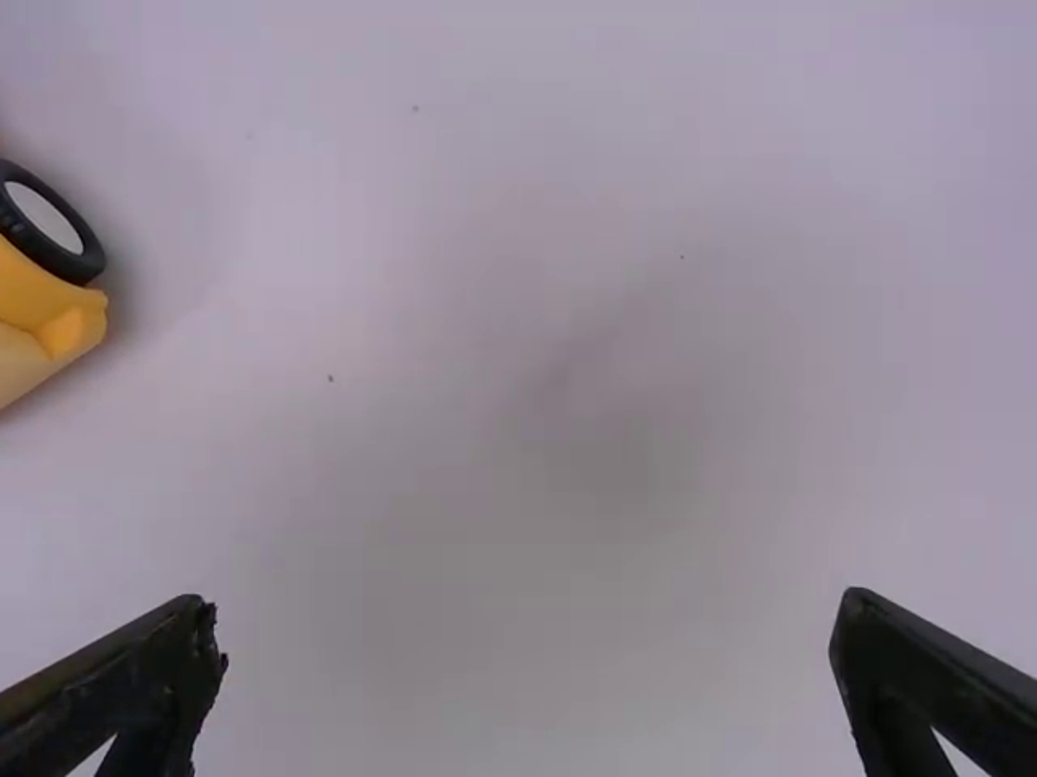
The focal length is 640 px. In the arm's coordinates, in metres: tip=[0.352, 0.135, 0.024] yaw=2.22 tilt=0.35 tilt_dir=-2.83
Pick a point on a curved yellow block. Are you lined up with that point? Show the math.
Curved yellow block: at (52, 319)
Going straight down, the gripper lands at: (495, 508)
Gap right in the picture ≈ -0.084 m
Gap up in the picture ≈ 0.048 m
Picture right, in the arm's axes = (cos(yaw), sin(yaw)) = (cos(2.22), sin(2.22)) = (-0.605, 0.797)
Picture up, in the arm's axes = (-sin(yaw), cos(yaw)) = (-0.797, -0.605)
Move = gap right × picture right + gap up × picture up = -0.084 × (-0.605, 0.797) + 0.048 × (-0.797, -0.605) = (0.013, -0.096) m
Goal = tip + move = (0.352, 0.135) + (0.013, -0.096) = (0.365, 0.039) m
Length of the move = √(0.013² + (-0.096)²) = 0.097 m
Lined up (within 0.02 m)? 0.097 ≥ 0.02, so no
